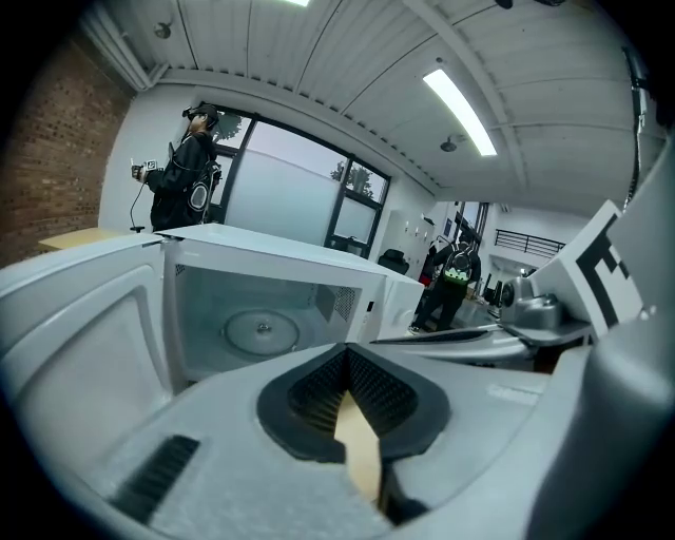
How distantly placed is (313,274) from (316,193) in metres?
2.436

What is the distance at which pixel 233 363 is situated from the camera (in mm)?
219

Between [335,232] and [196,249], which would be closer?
[196,249]

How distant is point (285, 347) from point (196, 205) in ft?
3.543

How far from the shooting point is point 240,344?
26.6 cm

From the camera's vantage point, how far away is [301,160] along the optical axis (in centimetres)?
208.6

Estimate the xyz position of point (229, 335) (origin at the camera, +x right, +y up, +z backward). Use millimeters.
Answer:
(-222, -137, -272)

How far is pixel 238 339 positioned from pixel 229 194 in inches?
90.40

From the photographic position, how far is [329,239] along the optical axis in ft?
8.559

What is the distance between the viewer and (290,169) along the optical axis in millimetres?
2059

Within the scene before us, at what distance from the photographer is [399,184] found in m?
2.610

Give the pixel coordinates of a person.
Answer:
(191, 170)

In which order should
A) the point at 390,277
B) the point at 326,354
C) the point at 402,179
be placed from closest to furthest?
the point at 326,354 → the point at 390,277 → the point at 402,179

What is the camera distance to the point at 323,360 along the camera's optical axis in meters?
0.086

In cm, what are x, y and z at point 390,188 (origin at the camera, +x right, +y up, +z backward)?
(98.3, 152.7, -275.5)

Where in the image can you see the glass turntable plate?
(261, 330)

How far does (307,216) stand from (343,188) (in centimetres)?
77.8

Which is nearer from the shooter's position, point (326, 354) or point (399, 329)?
point (326, 354)

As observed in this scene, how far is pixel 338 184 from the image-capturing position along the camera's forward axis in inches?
95.37
